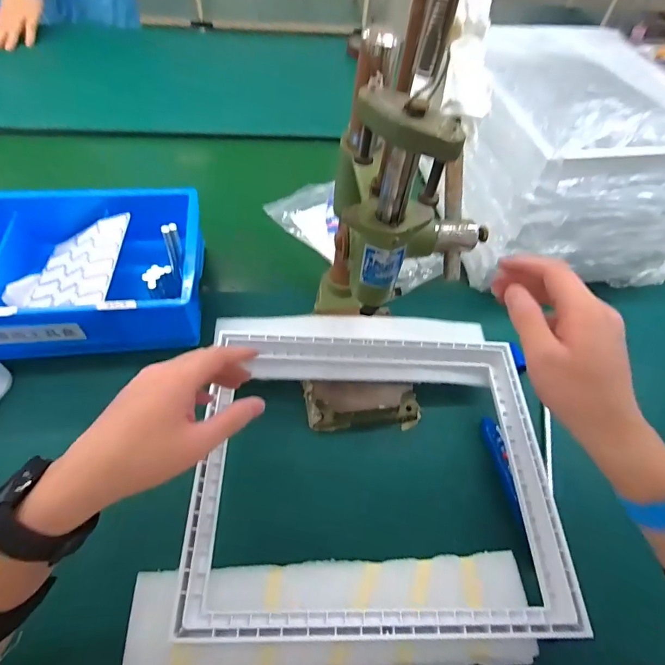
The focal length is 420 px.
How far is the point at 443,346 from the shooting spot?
0.47 m

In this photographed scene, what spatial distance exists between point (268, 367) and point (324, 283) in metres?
0.14

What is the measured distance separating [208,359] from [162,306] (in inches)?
6.22

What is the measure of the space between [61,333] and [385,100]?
1.376ft

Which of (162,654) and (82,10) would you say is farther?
(82,10)

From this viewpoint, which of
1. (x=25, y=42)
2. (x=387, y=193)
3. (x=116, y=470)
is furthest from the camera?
(x=25, y=42)

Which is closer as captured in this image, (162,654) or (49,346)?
(162,654)

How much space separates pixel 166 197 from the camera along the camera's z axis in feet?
1.81

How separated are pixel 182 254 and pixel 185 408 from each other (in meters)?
0.25

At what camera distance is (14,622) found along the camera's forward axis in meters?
0.28

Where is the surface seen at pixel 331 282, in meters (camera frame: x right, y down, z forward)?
(-0.002, -0.063, 0.539)

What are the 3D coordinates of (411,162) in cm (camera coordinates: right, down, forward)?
(5.3, -11.3, 28.2)

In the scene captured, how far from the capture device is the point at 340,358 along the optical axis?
0.47 meters

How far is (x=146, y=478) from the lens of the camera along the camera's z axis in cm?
27.7

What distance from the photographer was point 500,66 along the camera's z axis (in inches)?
20.16

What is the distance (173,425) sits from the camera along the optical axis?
0.29m

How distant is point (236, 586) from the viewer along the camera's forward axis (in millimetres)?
357

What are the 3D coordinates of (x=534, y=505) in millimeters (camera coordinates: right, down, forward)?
(190, 162, 397)

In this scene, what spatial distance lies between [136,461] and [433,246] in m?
0.28

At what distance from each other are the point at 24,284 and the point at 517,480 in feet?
2.00

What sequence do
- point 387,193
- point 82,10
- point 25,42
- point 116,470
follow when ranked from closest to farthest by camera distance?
1. point 116,470
2. point 387,193
3. point 25,42
4. point 82,10

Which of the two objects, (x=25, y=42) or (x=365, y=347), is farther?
(x=25, y=42)

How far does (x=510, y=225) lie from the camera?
0.52m
